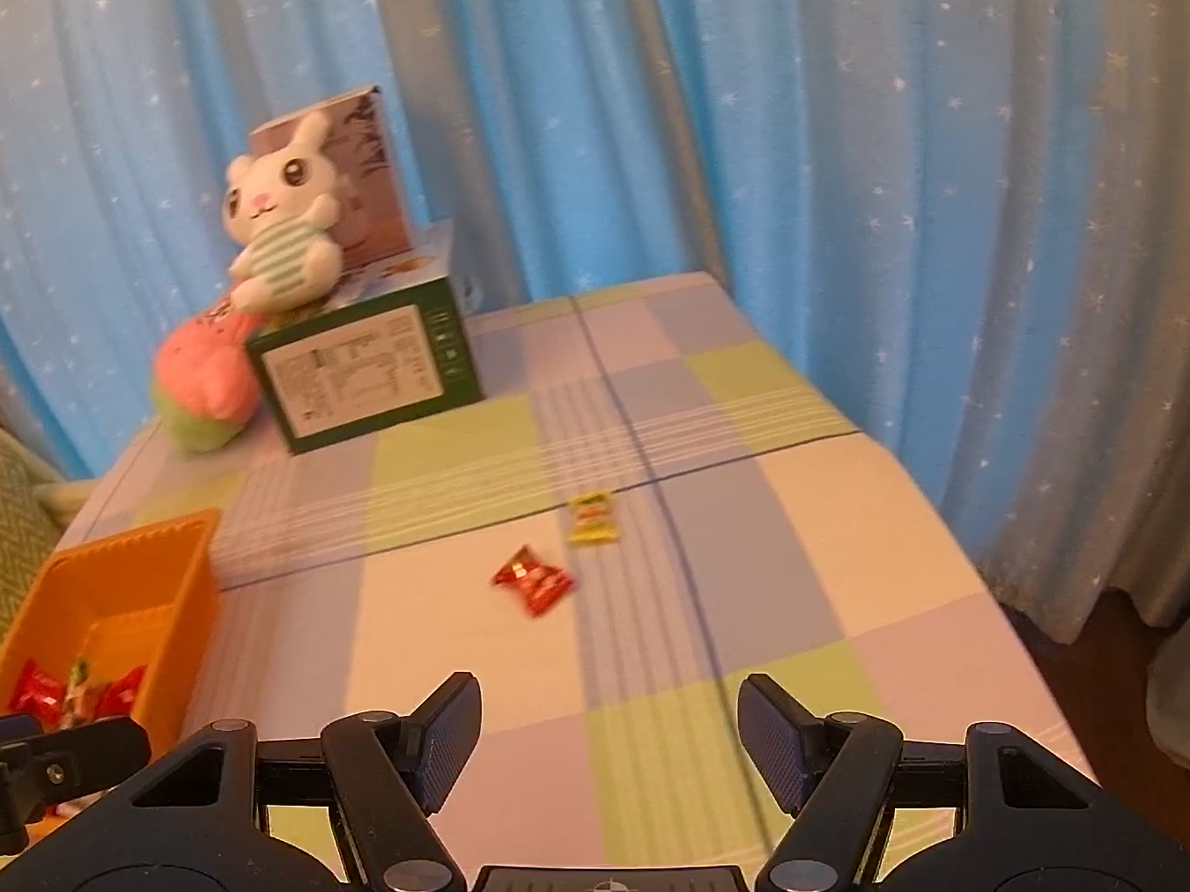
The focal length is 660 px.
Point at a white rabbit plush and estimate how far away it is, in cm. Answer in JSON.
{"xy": [282, 229], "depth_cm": 49.9}
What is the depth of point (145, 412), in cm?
111.1
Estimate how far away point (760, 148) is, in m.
0.713
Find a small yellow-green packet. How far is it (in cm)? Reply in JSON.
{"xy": [592, 519], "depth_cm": 44.5}
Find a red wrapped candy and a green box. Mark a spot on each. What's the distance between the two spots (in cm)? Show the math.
Red wrapped candy: pixel (535, 581), depth ≈ 40.4 cm
Green box: pixel (374, 370), depth ≈ 56.3 cm
Difference in the image plane ≈ 24.4 cm
Depth difference = 56.3 - 40.4 = 15.9 cm
Total distance = √(difference in the image plane² + depth difference²) = √(24.4² + 15.9²) = 29.1 cm
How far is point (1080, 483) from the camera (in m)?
0.937
